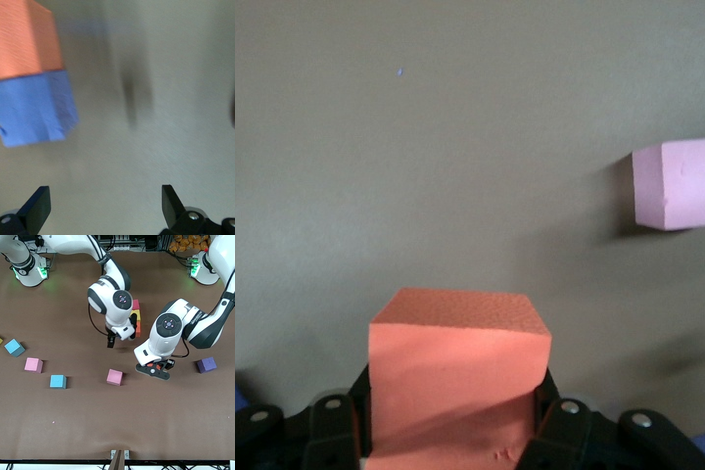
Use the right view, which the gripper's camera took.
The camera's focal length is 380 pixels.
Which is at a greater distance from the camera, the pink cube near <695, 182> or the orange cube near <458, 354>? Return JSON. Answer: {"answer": "pink cube"}
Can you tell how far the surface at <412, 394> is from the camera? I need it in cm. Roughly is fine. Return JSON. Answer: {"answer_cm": 12}
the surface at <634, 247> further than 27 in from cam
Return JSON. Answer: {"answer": false}
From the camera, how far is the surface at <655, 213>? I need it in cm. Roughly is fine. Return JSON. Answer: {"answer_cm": 27}
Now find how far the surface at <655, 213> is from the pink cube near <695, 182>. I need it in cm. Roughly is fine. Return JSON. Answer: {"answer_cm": 3}
